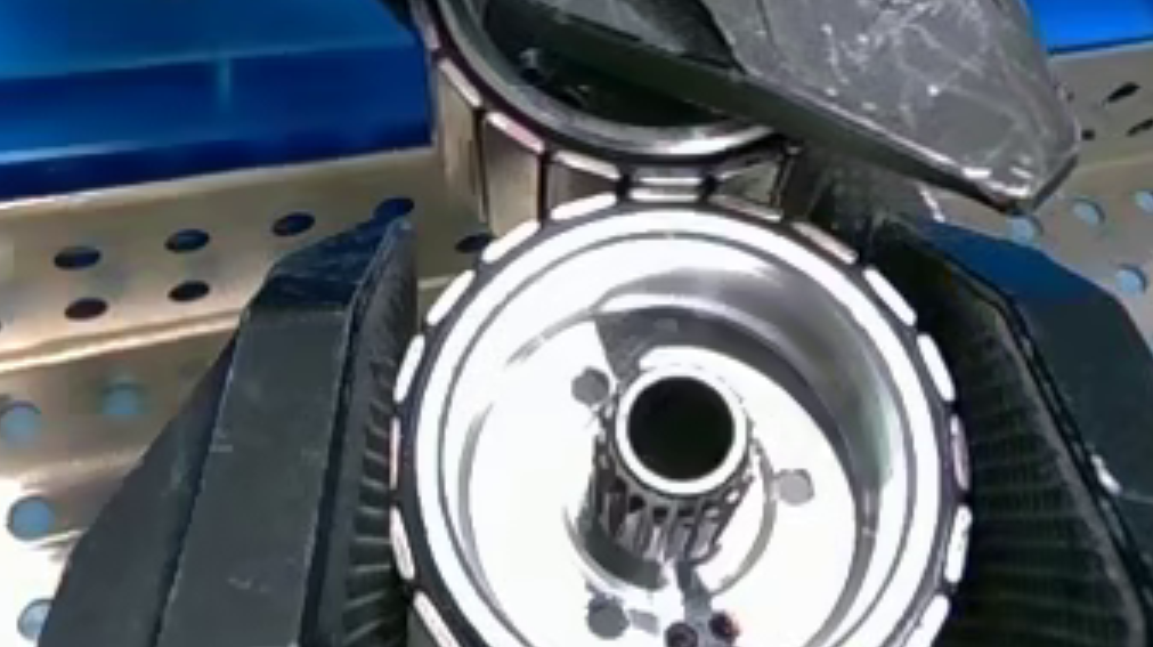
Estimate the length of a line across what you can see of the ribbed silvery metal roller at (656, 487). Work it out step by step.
Real size: about 3.2 cm
Opposite edges: (398, 487), (963, 487)
Size in pixels = 963 - 398 = 565 px
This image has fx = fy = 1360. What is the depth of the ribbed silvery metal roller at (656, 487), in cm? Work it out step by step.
Distance from the camera = focal length * real size / size in pixels = 1360 * 3.2 / 565 = 7.7 cm
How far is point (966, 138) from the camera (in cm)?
8.2
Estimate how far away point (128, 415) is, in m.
0.18
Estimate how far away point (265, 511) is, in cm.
6.7
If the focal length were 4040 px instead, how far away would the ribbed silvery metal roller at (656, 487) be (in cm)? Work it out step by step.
Distance from the camera = focal length * real size / size in pixels = 4040 * 3.2 / 565 = 22.9 cm
